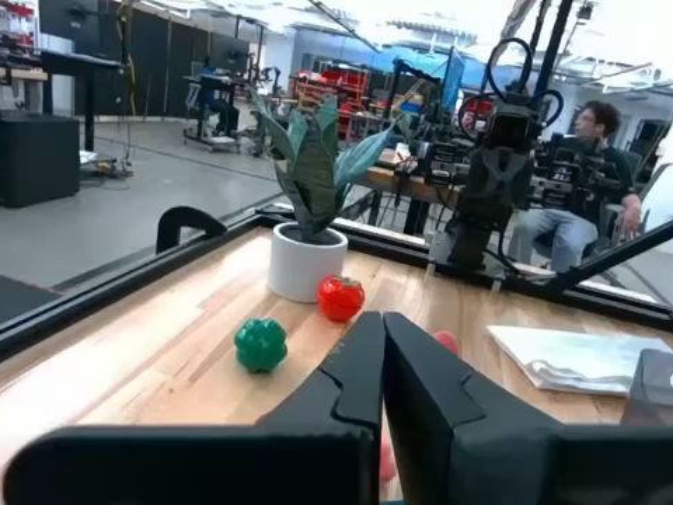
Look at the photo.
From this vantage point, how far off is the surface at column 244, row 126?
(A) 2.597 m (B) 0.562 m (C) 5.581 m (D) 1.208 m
(C)
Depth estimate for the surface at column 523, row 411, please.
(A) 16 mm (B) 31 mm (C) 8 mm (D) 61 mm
(D)
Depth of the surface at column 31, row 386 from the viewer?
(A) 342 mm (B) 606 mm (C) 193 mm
(A)
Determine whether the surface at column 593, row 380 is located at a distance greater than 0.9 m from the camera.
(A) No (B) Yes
(A)
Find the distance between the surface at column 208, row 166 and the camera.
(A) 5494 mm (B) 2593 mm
(A)
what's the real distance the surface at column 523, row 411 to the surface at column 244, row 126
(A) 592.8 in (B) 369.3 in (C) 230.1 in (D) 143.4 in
(C)
